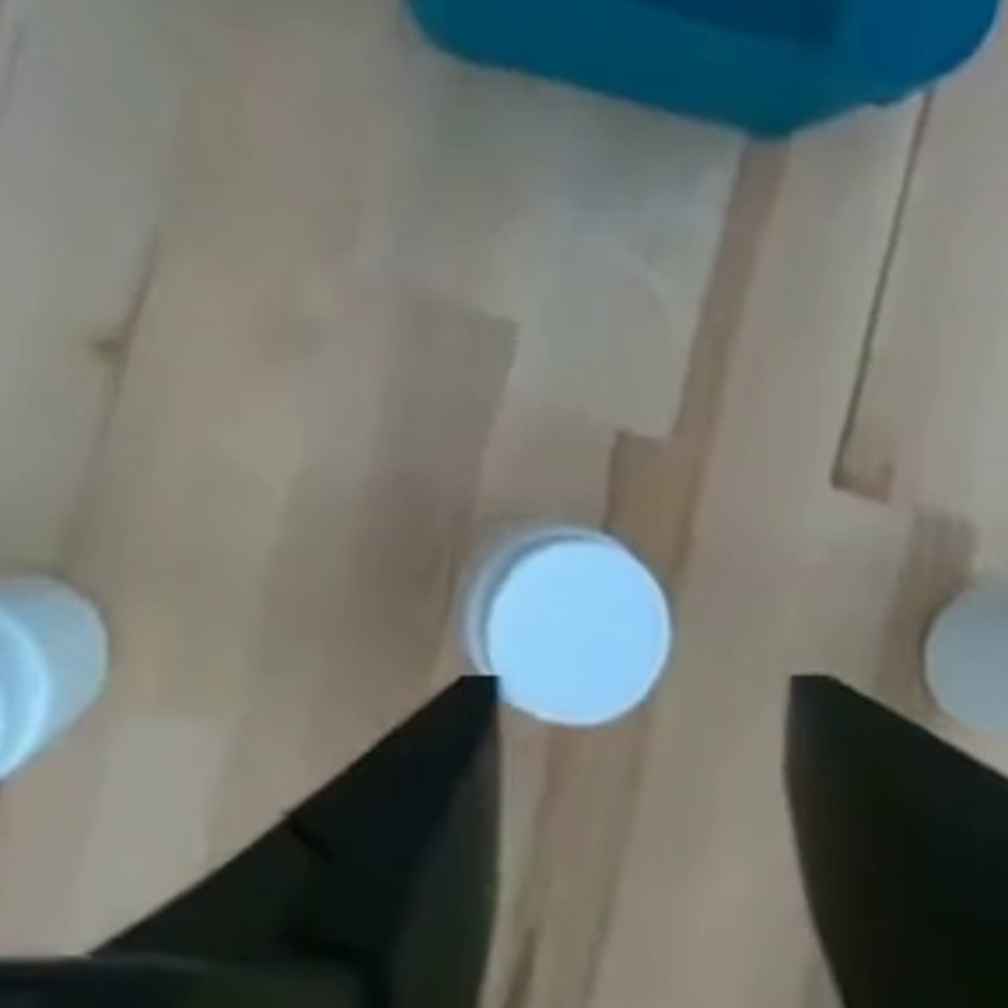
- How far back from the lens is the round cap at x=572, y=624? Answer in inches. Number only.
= 8.3
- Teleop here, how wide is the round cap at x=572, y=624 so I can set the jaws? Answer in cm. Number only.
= 3.5
